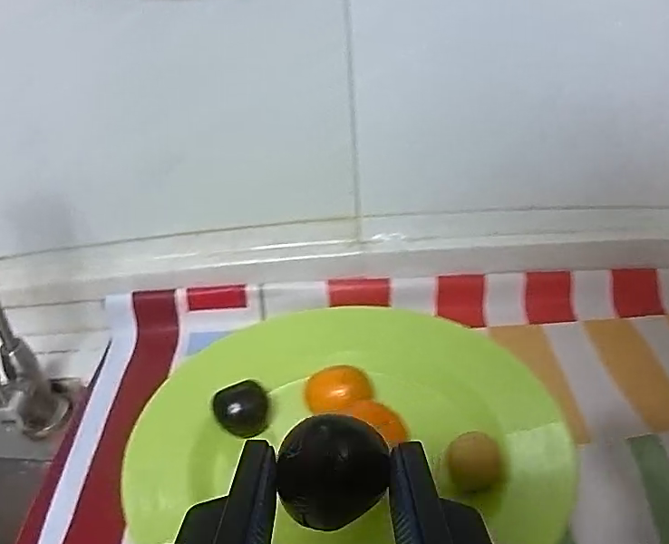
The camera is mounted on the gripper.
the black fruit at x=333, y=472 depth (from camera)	0.12 m
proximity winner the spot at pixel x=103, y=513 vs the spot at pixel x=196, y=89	the spot at pixel x=103, y=513
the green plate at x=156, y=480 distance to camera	0.24 m
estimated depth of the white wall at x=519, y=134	0.34 m
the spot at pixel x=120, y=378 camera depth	0.34 m
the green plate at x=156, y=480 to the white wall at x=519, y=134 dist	0.30 m
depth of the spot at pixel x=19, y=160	0.33 m
